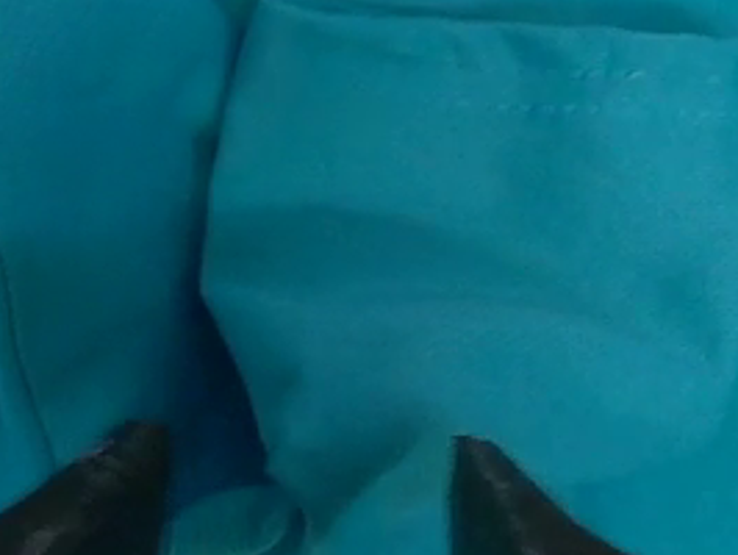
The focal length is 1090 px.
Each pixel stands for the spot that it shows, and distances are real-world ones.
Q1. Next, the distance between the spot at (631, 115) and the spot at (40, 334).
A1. roughly 0.109 m

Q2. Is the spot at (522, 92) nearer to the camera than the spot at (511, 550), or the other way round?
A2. Looks like the spot at (511, 550).

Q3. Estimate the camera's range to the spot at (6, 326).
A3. It's roughly 0.152 m from the lens.

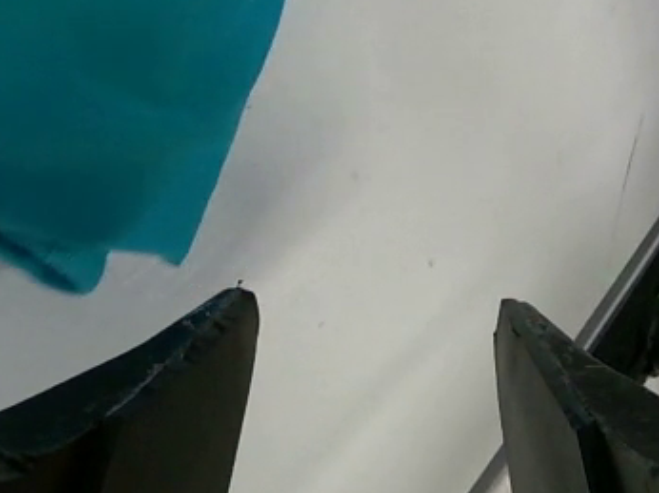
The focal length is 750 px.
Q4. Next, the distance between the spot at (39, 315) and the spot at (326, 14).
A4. roughly 0.117 m

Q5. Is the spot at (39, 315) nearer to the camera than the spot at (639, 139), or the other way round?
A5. Looks like the spot at (39, 315).

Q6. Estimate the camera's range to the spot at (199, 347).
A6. It's roughly 0.116 m from the lens.

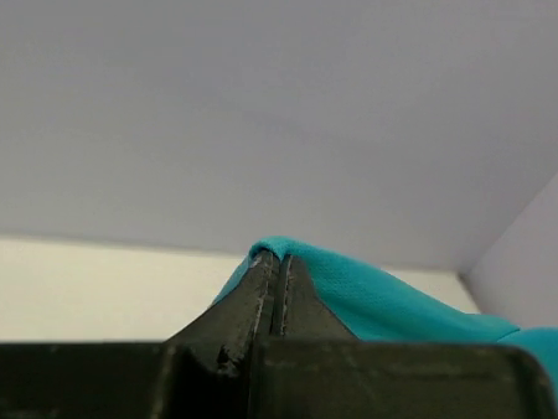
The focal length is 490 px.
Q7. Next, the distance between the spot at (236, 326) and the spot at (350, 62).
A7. roughly 0.622 m

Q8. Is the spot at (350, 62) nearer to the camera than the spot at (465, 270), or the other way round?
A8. Looks like the spot at (350, 62).

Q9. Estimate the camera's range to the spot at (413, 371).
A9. It's roughly 0.032 m from the lens.

